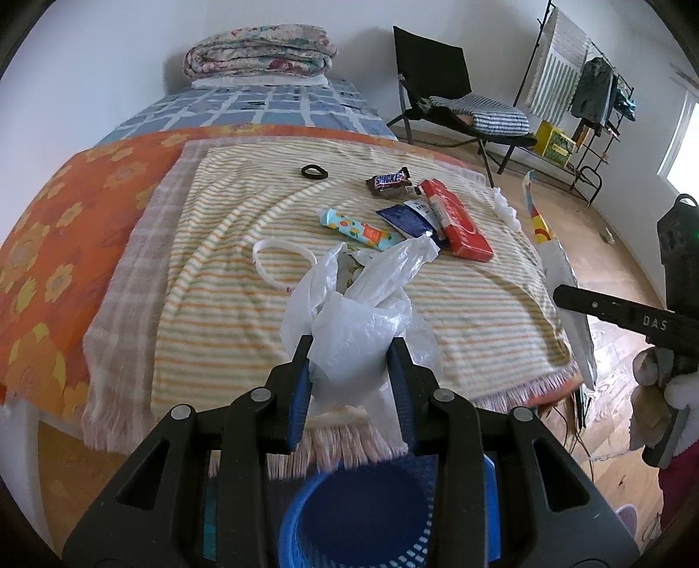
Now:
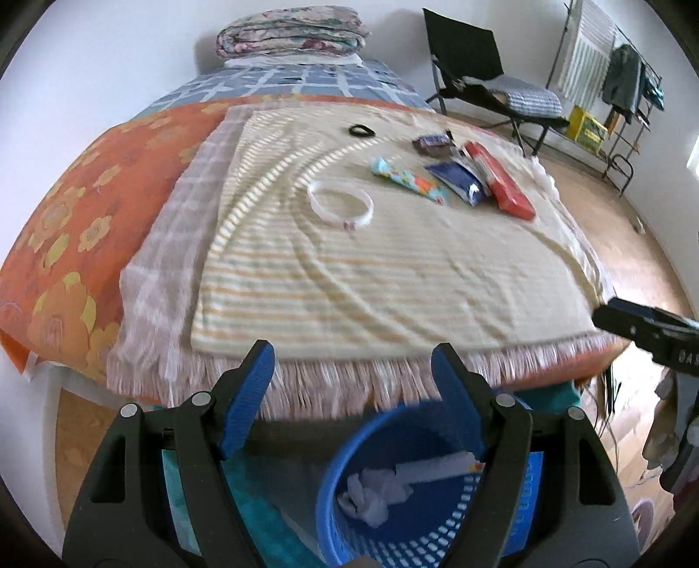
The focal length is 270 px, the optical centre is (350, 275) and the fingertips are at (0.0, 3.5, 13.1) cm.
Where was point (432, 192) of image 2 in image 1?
[381, 243]
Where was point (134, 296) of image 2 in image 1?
[97, 360]
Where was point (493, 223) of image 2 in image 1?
[445, 272]
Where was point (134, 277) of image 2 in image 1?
[96, 341]
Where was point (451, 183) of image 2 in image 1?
[403, 230]
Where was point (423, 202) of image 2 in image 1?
[371, 257]
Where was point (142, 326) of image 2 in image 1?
[108, 392]
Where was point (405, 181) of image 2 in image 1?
[353, 233]
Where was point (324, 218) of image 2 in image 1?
[268, 282]
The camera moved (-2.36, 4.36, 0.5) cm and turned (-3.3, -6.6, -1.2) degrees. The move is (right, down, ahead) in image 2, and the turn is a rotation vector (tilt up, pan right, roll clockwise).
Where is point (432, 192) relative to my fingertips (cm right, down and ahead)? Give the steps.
In image 1: (381, 243)
Lens distortion: too large to triangulate
Depth by eye: about 29.6 cm
Right of the camera: about 9.6 cm
Down from the camera: about -9.8 cm
Offset = (right, down, depth) - fingertips = (9.6, -9.8, 29.6) - (0.0, 3.5, 13.1) = (9.6, -13.3, 16.5) cm
Would the fingertips close on that exact spot? no
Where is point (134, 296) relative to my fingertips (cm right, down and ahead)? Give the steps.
In image 1: (97, 360)
Lens distortion: too large to triangulate
Depth by eye: about 16.1 cm
Right of the camera: about -17.0 cm
Down from the camera: about 1.6 cm
Offset = (right, down, depth) - fingertips = (-17.0, 1.6, 16.1) - (0.0, 3.5, 13.1) = (-17.0, -1.9, 3.0) cm
Would the fingertips close on that exact spot? no
